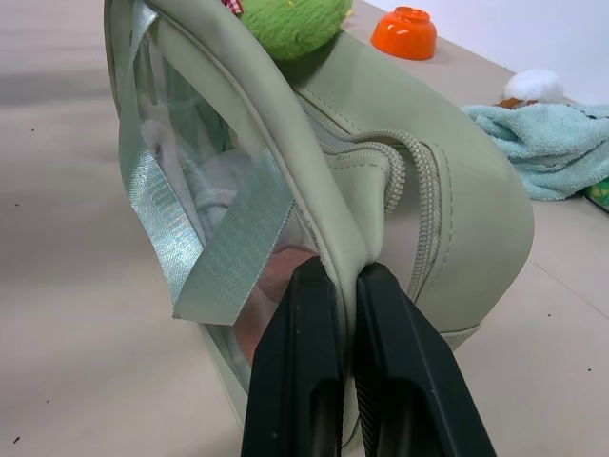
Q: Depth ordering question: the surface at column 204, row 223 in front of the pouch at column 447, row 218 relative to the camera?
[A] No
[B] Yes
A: [A] No
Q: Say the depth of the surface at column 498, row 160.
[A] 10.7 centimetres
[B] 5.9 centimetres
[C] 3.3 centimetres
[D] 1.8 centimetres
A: [A] 10.7 centimetres
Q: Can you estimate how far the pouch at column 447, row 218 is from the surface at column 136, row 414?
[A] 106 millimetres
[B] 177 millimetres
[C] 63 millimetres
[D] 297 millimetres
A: [B] 177 millimetres
